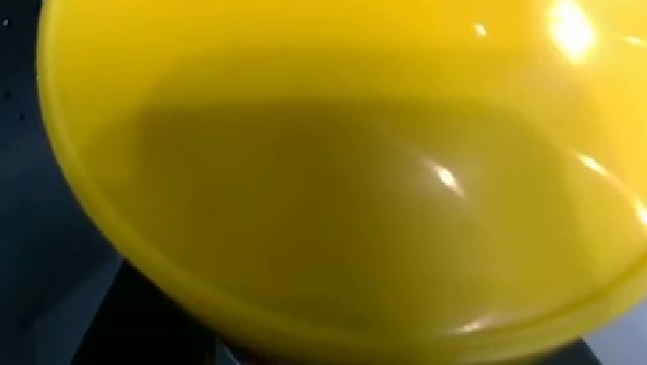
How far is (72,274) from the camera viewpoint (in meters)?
0.319

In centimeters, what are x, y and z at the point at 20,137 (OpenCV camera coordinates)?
(-24.8, -3.7, 39.1)

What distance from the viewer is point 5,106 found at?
0.371 m

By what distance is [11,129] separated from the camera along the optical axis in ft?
1.257

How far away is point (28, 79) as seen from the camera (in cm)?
37.5

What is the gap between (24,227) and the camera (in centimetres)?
34.0

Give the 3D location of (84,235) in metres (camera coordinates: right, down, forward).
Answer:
(-0.164, 0.037, 0.336)

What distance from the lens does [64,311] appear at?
0.304 meters

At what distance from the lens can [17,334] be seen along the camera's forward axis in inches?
11.61

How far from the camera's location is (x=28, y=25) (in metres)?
0.356

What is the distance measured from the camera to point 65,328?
29.8 cm

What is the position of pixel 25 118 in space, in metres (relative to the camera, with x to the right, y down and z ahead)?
(-0.242, -0.051, 0.388)
